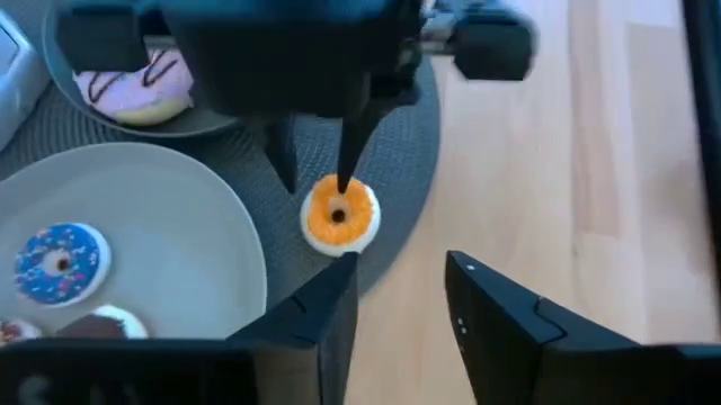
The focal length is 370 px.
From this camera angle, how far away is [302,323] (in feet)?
0.209

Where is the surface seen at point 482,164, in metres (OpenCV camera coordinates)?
(0.083, -0.029, 0.255)

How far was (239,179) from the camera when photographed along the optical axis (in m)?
0.248

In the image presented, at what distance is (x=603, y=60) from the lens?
28.1cm

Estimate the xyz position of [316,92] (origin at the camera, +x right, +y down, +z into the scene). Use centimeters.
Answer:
(-1.3, -3.0, 9.6)

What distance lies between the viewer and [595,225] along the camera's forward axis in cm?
24.4

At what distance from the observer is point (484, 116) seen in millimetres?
265

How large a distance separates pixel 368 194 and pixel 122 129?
169mm

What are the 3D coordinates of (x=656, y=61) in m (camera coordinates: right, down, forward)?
(0.228, -0.114, 0.282)

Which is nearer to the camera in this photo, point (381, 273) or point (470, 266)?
point (470, 266)

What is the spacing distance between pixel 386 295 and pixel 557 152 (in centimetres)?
15.8

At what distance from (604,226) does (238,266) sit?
242 mm

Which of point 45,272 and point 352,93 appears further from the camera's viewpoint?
point 45,272

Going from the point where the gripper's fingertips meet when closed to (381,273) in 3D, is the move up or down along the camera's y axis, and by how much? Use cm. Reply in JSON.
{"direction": "down", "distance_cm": 2.4}

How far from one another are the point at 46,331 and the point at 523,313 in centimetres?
27.0

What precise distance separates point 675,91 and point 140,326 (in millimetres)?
405

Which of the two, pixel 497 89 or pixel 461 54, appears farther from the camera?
pixel 497 89

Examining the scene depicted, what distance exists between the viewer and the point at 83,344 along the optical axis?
0.035 metres

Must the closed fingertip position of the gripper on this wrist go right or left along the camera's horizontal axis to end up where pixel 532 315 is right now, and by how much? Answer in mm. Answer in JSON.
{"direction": "right", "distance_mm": 21}

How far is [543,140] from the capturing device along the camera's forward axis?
26.1 centimetres

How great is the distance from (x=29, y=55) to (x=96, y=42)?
0.598ft

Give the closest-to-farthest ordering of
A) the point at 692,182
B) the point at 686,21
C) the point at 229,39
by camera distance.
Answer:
1. the point at 229,39
2. the point at 692,182
3. the point at 686,21

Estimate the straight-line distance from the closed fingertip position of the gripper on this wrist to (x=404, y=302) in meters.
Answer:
0.126

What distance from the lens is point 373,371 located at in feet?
0.712

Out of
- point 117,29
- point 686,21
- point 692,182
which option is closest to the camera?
point 117,29

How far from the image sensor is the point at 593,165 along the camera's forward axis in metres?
0.256

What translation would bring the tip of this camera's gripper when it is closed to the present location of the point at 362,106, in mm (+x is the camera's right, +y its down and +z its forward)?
(-11, -47, -7)
